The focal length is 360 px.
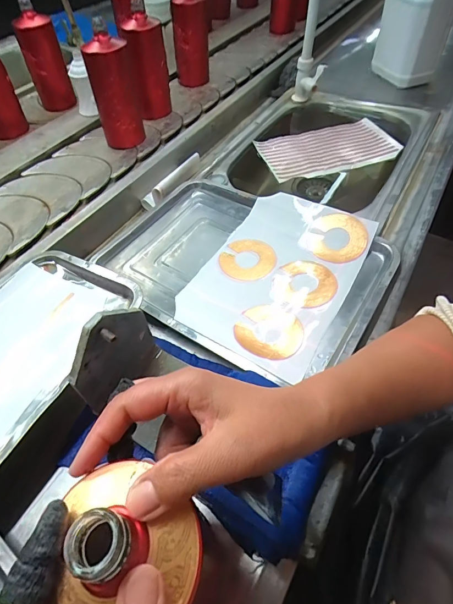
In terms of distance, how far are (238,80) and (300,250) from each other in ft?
2.131

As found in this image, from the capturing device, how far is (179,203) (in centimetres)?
62.5

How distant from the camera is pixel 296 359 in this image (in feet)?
1.389

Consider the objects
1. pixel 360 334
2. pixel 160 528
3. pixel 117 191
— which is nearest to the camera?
pixel 160 528

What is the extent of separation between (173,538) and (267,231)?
44.9 centimetres

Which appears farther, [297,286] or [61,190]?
[61,190]

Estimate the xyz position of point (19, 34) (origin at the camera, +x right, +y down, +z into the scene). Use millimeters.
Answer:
(-453, -586, 727)

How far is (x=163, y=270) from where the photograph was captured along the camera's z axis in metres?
0.529

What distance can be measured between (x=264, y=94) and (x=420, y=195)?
18.92 inches

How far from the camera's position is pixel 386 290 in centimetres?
46.5

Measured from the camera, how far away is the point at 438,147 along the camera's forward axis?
697mm

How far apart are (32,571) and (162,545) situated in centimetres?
5.7

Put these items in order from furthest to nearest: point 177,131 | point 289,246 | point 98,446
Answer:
1. point 177,131
2. point 289,246
3. point 98,446

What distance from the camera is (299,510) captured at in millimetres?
312

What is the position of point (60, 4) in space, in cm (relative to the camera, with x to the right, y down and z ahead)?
(-55.1, -98.5, 110.0)

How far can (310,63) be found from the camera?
80.8 centimetres

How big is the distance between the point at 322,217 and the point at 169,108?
0.504 meters

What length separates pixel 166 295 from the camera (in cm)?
49.6

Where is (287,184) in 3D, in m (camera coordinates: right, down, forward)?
(0.125, -0.243, 0.730)

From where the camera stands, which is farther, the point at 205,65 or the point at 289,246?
the point at 205,65

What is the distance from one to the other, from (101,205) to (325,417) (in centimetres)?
51.4

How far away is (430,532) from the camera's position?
24.3 cm

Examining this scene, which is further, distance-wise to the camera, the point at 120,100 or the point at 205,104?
the point at 205,104
